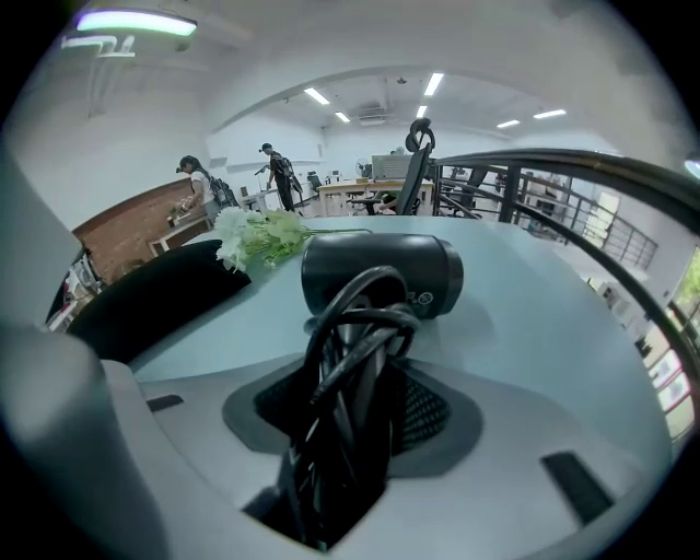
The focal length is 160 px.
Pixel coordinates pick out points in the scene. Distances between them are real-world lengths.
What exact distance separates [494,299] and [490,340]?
60 millimetres

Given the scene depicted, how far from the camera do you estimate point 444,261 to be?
11.0cm

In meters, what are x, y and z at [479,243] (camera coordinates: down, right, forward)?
(-0.060, 0.231, 0.258)

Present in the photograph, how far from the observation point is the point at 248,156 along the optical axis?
2.70 m

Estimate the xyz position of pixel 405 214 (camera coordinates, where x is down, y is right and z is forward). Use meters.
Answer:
(-0.328, 0.277, 0.836)

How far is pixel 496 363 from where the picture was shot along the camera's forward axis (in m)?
0.09

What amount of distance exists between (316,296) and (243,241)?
192 millimetres

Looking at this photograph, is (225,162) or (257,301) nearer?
(257,301)

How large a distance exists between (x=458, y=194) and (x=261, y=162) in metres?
4.04

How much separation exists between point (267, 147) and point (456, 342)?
3877 mm

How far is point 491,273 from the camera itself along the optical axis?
0.18 metres

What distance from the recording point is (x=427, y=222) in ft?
1.19

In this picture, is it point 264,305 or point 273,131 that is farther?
point 273,131

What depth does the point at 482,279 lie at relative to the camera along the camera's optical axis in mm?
175

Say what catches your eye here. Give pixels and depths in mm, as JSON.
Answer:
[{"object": "barrel", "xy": [377, 251], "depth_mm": 116}]

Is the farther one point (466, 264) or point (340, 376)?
point (466, 264)

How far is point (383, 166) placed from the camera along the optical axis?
148.1 cm

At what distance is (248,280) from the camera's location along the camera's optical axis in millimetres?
209
